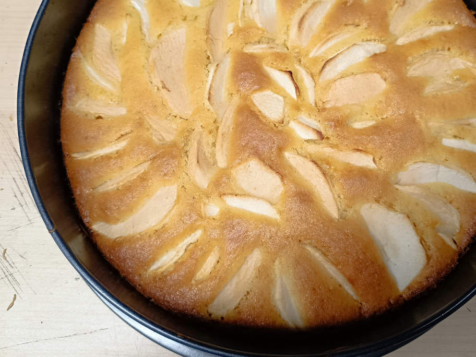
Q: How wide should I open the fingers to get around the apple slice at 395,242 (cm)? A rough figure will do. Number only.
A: 2
